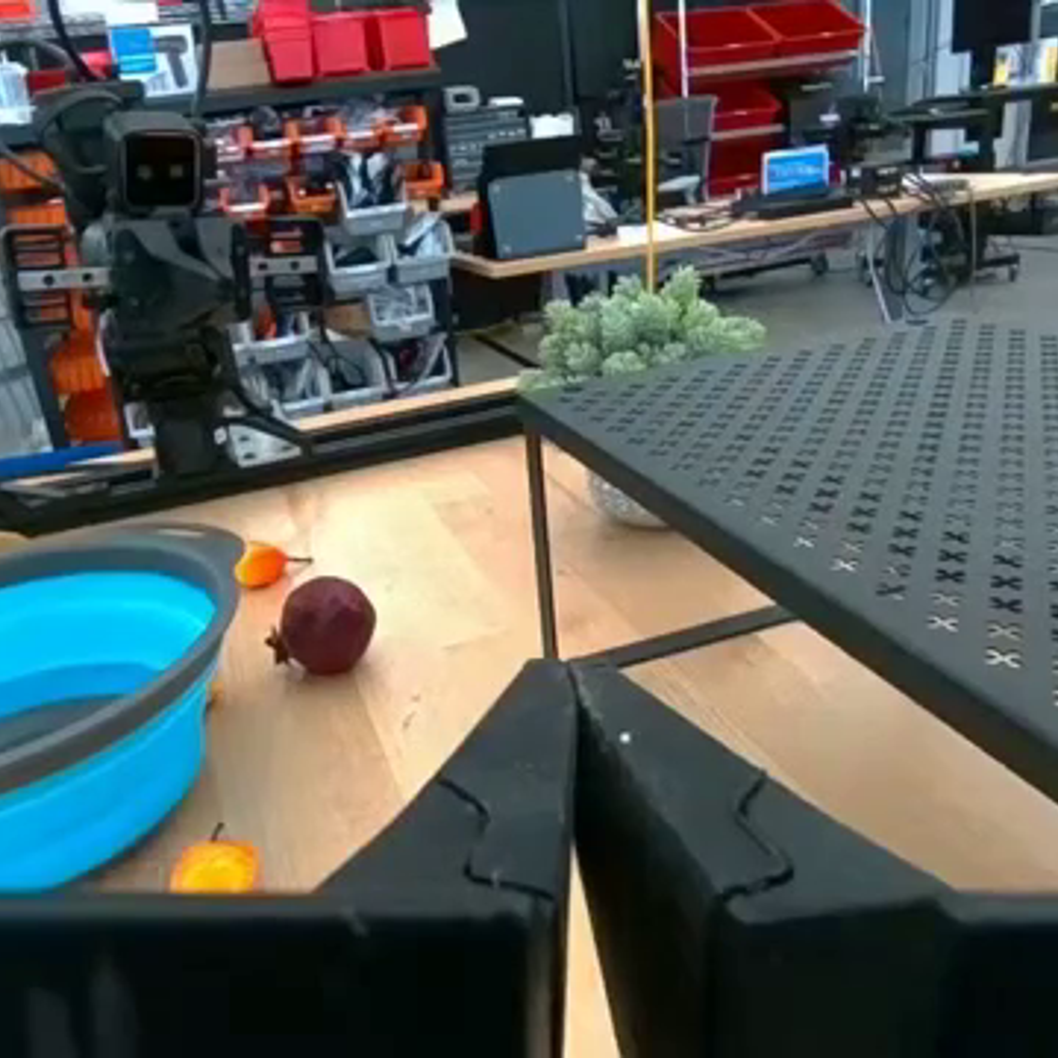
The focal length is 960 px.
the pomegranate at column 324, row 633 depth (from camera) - 39.8cm
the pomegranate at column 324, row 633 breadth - 3.9cm
